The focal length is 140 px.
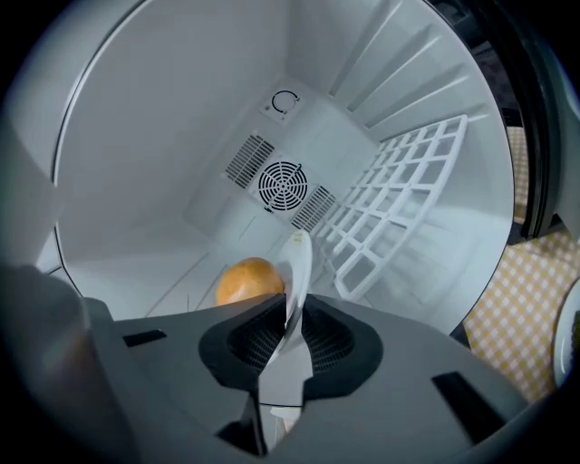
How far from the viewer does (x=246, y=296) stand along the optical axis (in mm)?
112

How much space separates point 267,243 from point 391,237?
0.884ft

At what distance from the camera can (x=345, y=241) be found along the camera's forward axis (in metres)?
0.142

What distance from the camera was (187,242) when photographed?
211 millimetres

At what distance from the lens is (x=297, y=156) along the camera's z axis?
220mm

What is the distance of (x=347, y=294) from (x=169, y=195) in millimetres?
256

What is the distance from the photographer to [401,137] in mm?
150

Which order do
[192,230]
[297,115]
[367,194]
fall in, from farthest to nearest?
1. [192,230]
2. [297,115]
3. [367,194]

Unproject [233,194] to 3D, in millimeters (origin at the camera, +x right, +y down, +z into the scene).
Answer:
(-104, -62, 232)

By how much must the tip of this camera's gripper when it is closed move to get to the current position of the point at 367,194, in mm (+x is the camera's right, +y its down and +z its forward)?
(107, -98, 57)

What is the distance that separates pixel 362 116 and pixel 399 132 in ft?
0.216

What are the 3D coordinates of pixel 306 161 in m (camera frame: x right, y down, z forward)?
(0.027, -0.117, 0.223)

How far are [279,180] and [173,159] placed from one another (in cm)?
16.0

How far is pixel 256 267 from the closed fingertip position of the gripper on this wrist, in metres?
0.033

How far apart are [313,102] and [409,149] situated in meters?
0.178

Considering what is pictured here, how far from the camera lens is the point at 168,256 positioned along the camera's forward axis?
16.0 centimetres

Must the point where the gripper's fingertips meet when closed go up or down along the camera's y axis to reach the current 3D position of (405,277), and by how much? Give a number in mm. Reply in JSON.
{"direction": "down", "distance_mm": 37}

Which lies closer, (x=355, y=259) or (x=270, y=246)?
(x=355, y=259)

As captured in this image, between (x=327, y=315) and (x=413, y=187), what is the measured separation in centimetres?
12.6

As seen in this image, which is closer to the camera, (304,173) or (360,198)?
(360,198)

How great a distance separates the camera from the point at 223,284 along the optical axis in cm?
12.0

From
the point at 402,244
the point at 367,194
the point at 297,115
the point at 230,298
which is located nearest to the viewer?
the point at 402,244

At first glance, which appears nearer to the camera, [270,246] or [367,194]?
[367,194]

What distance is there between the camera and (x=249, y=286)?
0.373 feet

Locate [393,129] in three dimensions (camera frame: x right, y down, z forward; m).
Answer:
(0.160, -0.156, 0.155)

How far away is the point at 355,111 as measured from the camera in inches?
6.88

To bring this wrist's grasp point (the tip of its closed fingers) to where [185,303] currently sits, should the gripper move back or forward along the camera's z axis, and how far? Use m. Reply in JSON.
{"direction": "forward", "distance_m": 0.025}
